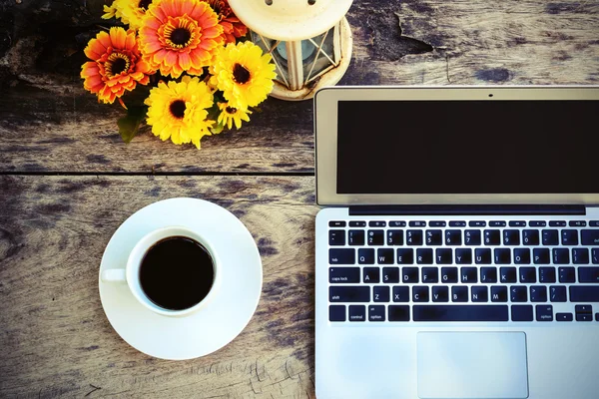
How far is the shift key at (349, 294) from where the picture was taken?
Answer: About 87.9 centimetres.
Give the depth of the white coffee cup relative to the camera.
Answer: About 83.9 centimetres.
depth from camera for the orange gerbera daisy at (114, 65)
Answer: About 84.8 centimetres.
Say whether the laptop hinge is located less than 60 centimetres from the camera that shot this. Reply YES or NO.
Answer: NO.
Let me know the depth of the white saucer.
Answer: About 87.4 centimetres.
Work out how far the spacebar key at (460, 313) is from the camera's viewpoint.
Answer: About 87.6 centimetres.
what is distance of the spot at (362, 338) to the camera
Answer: About 87.8 centimetres.
